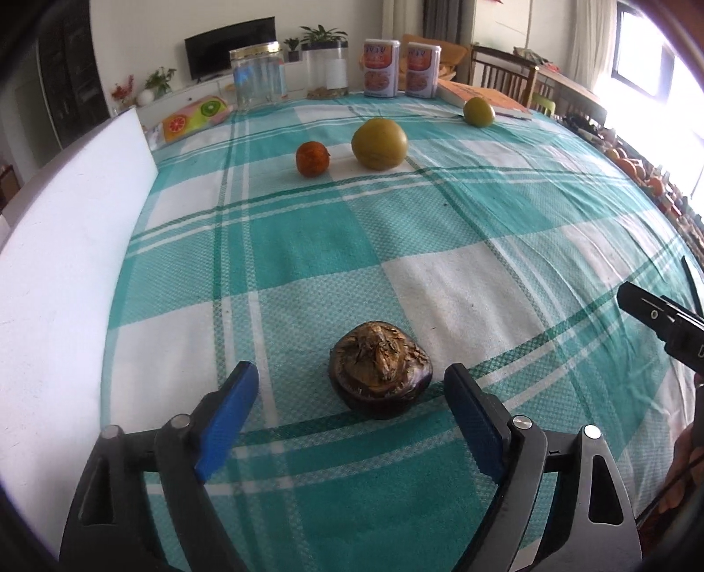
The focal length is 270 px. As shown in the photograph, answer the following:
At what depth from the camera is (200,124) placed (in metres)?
0.33

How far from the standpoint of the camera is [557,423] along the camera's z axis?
9.7 cm

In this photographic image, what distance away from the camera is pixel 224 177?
0.23m

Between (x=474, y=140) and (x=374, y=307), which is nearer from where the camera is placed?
(x=374, y=307)

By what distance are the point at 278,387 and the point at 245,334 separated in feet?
0.11

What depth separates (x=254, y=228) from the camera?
18.4 cm

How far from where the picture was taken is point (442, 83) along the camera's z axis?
1.440ft

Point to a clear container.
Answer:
[329, 70]

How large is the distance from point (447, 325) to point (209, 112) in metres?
0.46

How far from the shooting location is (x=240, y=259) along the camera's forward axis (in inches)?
6.50

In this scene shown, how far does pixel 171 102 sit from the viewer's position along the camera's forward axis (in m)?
1.71

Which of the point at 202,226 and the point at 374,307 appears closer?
the point at 374,307

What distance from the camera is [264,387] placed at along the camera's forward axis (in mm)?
116

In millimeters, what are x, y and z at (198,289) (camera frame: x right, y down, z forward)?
(-95, 2, 150)

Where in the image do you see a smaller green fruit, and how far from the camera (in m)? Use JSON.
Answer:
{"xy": [478, 112], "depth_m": 0.320}

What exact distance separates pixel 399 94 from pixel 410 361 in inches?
21.61

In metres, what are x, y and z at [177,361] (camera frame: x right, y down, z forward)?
(-0.093, 0.040, 0.121)

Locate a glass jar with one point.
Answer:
[259,74]

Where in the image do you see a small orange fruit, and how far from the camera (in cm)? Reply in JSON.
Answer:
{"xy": [313, 158], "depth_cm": 20.5}

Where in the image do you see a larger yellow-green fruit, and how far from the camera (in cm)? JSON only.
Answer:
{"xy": [379, 143], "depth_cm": 20.6}

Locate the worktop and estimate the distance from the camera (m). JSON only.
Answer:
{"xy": [441, 286], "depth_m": 0.151}

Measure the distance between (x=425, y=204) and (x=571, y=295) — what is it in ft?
0.43
